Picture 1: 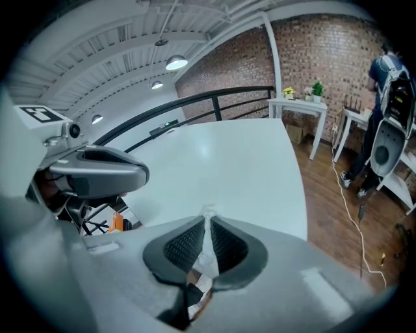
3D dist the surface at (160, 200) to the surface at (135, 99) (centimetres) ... 568.1
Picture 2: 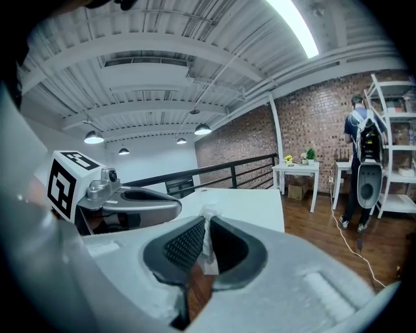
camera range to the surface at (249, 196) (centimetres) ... 71.0
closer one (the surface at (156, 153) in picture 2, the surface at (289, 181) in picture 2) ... surface at (289, 181) in picture 2
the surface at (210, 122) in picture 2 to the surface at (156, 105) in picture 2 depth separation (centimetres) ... 229.6
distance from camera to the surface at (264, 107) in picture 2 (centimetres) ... 228.0
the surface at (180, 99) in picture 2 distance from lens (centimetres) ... 247.9
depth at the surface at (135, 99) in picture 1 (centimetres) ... 344.3
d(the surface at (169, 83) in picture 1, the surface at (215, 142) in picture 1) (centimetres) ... 588.6
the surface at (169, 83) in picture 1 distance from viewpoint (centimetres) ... 392.8
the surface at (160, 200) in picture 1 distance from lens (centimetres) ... 19.2
